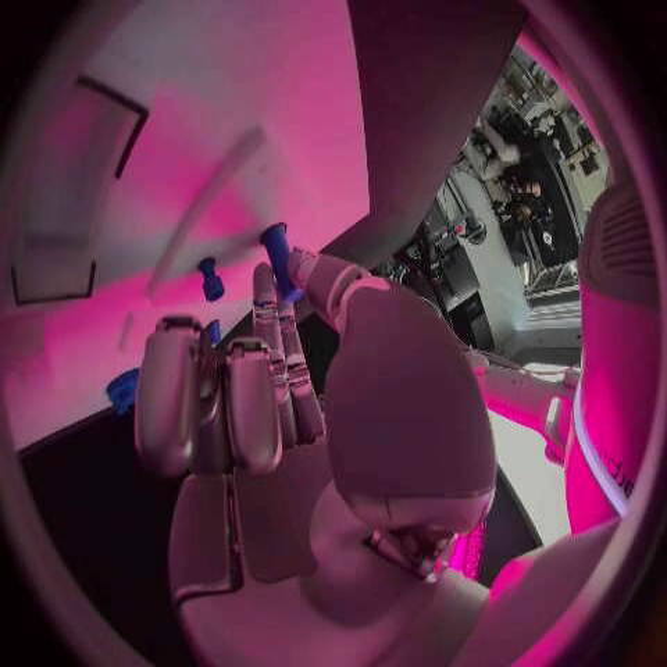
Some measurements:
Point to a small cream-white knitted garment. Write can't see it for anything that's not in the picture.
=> can't see it
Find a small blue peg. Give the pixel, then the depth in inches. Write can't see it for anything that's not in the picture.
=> 277,253, 4.6 inches
